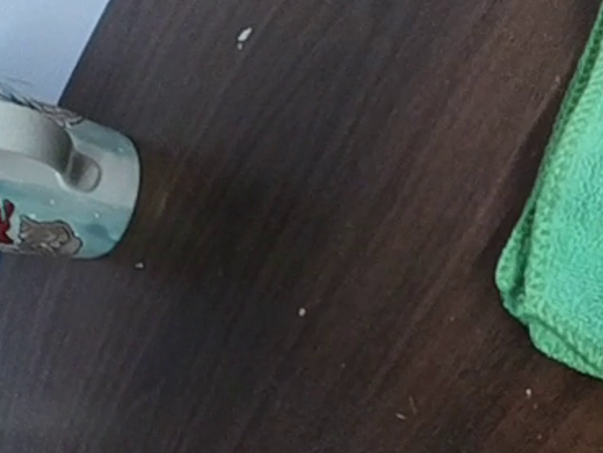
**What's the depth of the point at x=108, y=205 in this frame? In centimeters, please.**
27.5 cm

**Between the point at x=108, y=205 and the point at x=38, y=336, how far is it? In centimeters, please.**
13.2 cm

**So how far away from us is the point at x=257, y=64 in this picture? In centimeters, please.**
25.2 cm

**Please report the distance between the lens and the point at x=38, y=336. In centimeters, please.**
34.0 cm

